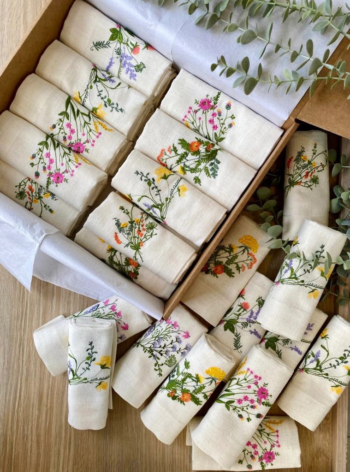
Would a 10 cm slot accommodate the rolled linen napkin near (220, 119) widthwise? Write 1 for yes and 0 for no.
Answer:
1
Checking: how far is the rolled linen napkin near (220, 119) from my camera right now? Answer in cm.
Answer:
78.2 cm.
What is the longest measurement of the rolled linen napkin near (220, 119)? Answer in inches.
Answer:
5.7 in.
